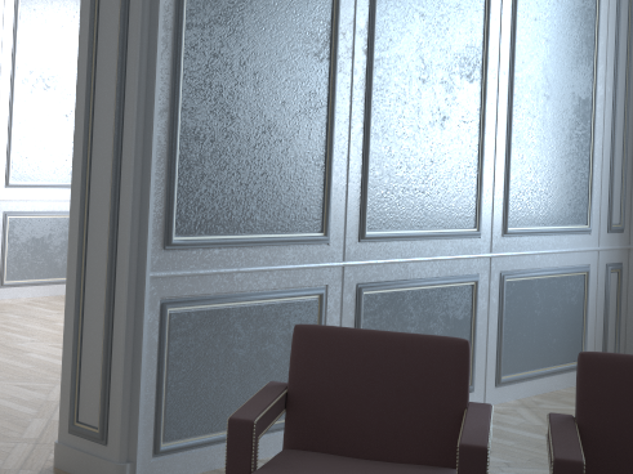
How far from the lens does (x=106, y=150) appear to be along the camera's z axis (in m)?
3.59

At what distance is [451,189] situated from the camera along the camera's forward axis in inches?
191

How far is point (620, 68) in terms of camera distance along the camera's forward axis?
5.95 meters

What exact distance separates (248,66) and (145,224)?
685 millimetres

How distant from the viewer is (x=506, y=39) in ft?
16.7

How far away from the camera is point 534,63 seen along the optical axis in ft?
17.3

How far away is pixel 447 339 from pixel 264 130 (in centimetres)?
128

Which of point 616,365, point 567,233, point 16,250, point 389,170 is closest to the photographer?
point 616,365

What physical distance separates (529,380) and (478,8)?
5.72ft

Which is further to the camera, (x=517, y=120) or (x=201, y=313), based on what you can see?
(x=517, y=120)

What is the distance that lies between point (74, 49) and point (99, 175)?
14.3 ft

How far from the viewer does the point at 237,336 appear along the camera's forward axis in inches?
154

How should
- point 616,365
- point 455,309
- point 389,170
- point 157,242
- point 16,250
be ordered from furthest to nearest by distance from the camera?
1. point 16,250
2. point 455,309
3. point 389,170
4. point 157,242
5. point 616,365

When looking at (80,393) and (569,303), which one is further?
(569,303)

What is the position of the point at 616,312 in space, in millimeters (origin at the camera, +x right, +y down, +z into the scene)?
(1522, 373, 6078)

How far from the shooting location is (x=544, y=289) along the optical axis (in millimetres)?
5500

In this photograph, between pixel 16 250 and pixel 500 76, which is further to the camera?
pixel 16 250

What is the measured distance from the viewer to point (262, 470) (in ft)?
8.51

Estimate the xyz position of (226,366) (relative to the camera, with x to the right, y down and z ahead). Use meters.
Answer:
(-0.31, 0.43, 3.89)

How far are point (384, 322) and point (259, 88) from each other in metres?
1.16

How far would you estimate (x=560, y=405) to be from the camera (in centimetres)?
532

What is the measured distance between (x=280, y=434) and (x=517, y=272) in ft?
5.38

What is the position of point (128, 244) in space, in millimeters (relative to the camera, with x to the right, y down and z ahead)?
(-584, 23, 3534)
